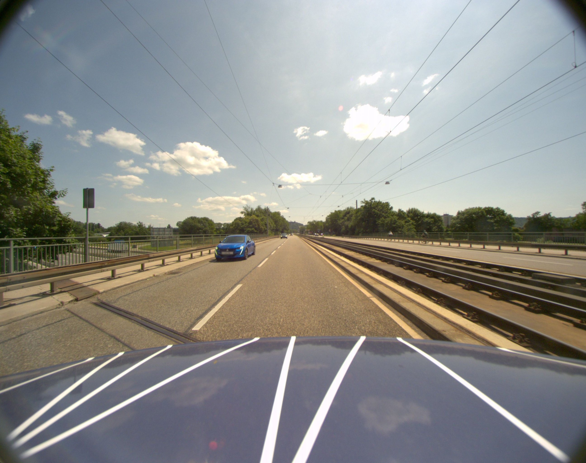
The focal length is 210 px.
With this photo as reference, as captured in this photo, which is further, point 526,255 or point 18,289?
point 526,255

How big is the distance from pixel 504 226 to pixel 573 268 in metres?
77.8

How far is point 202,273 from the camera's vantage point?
8.90 meters

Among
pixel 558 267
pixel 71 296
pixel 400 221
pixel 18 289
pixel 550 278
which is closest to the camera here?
pixel 18 289

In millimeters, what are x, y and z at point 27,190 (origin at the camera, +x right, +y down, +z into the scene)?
(-10302, -1667, 7963)

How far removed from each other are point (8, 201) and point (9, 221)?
723 mm

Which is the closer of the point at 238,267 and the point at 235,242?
the point at 238,267

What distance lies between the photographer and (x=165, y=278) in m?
8.12

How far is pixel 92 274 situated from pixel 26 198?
6.14 metres

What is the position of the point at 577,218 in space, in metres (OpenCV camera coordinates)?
(104.89, -5.45, 76.12)

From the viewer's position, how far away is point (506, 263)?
35.8 feet

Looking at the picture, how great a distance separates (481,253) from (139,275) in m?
22.9

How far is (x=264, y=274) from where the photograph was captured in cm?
812

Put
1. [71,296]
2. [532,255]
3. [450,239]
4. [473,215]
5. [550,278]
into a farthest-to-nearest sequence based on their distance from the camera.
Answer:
[473,215], [450,239], [532,255], [550,278], [71,296]

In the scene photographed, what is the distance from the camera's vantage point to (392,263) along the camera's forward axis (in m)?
10.8

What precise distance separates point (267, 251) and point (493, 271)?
1462cm

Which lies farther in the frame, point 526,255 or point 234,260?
point 526,255

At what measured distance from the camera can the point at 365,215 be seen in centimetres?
5881

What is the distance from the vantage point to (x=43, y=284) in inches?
188

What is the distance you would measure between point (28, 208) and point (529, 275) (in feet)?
64.7

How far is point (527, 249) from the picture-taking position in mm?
14306

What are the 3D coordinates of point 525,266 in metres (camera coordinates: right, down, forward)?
(11.10, 1.58, 9.87)

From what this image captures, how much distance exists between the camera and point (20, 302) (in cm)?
498
